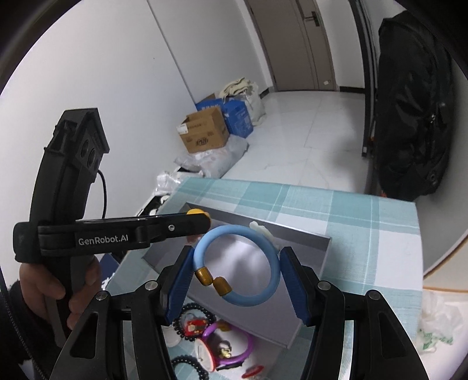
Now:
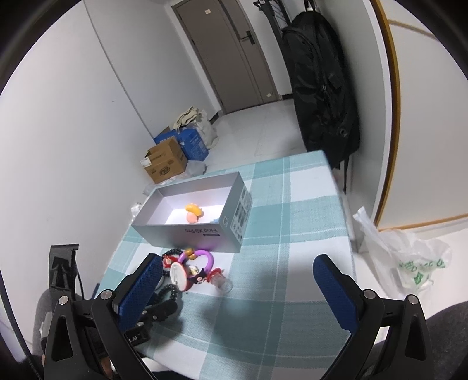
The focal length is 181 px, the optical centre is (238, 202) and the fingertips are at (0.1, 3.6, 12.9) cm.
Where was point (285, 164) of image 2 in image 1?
[374, 212]
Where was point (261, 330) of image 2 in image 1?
out of view
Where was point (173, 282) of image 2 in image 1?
[198, 357]
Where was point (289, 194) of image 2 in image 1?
[374, 269]
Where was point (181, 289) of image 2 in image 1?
[206, 369]
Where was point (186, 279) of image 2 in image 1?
[213, 364]
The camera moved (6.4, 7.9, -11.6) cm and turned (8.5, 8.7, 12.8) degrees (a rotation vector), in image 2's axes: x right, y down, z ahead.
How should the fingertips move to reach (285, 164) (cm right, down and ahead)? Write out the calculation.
Same point in image 1: (374, 212)
Lens distortion: too large to triangulate
Depth ≈ 33.4 cm
Right of the camera ≈ 9.1 cm
Down from the camera ≈ -7.4 cm
From the fingertips = (right, down, depth) − fingertips = (9.1, -7.4, 33.4) − (0.1, 3.6, 12.9) = (9.0, -11.0, 20.5) cm
Between the fingers? no
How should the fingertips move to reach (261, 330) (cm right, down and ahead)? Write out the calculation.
Same point in image 1: out of view, so can't triangulate
Depth ≈ 14.8 cm
Right of the camera ≈ 2.3 cm
Down from the camera ≈ 12.9 cm
From the fingertips = (right, down, depth) − fingertips = (2.3, 12.9, 14.8) − (0.1, 3.6, 12.9) = (2.2, 9.3, 1.9) cm
Between the fingers? no
